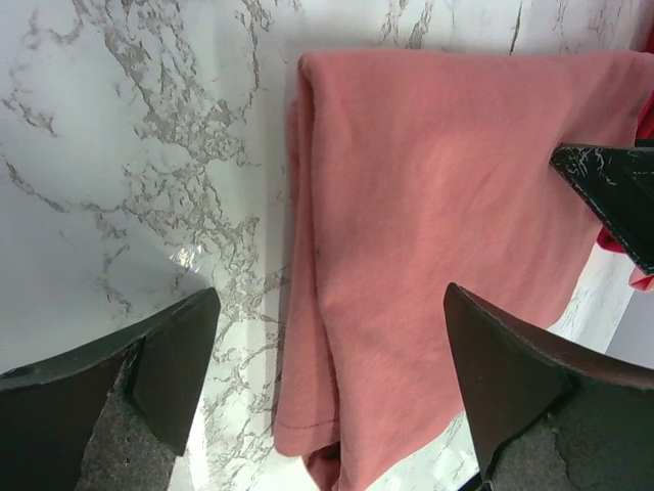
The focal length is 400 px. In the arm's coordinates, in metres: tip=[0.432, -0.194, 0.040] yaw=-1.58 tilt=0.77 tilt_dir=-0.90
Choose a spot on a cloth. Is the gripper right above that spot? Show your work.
Cloth: pixel (427, 188)
Going straight down, the gripper lands at: (306, 282)
Offset right in the image ≈ 0.053 m
Offset up in the image ≈ 0.031 m
Image right, in the arm's axes = (cos(yaw), sin(yaw)) = (cos(-1.58), sin(-1.58)) = (-0.009, -1.000)
Image up, in the arm's axes = (-sin(yaw), cos(yaw)) = (1.000, -0.009)
Move = offset right × image right + offset up × image up = 0.053 × (-0.009, -1.000) + 0.031 × (1.000, -0.009) = (0.031, -0.053) m
Goal = tip + move = (0.432, -0.194) + (0.031, -0.053) = (0.463, -0.247) m
Length of the move = √(0.031² + (-0.053)²) = 0.061 m
Lined up (within 0.02 m)? 0.061 ≥ 0.02, so no
